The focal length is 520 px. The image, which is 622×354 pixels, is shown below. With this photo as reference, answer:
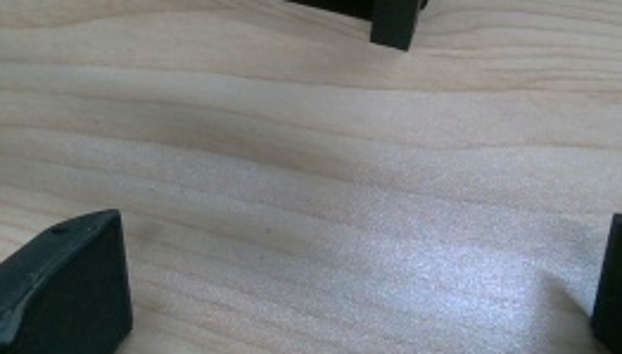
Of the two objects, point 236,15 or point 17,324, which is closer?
point 17,324

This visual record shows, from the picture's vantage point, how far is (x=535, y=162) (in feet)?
0.502

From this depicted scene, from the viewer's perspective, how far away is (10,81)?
17.8 cm

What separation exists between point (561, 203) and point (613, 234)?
0.058 metres

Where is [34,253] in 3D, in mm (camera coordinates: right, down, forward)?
(-42, 12, 78)

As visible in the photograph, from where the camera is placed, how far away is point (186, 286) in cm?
14.5

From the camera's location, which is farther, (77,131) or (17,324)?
(77,131)

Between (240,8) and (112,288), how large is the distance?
0.124m

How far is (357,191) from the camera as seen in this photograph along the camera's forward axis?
15.3 cm

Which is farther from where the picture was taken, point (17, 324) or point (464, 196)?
point (464, 196)

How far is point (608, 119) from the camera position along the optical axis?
0.157 meters

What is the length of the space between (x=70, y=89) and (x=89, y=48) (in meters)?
0.017

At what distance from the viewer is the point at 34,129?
0.556 feet

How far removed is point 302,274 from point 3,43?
137 mm

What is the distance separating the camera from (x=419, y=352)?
133mm

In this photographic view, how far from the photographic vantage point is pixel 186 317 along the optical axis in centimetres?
14.1

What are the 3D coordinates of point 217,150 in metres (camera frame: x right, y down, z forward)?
(-0.029, -0.008, 0.162)

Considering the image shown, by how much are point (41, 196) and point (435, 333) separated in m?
0.124

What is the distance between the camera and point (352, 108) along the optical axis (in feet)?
0.541

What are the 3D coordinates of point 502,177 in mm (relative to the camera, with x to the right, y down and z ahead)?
(56, 0, 152)
